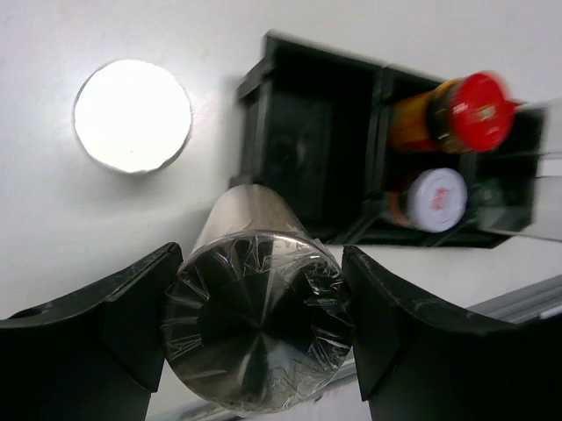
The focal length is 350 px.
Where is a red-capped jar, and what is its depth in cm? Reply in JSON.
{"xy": [465, 116], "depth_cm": 28.0}
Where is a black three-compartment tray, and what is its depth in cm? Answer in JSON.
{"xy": [317, 103], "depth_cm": 37.7}
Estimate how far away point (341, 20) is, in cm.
38.0
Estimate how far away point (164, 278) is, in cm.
12.3
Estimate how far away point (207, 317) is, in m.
0.110
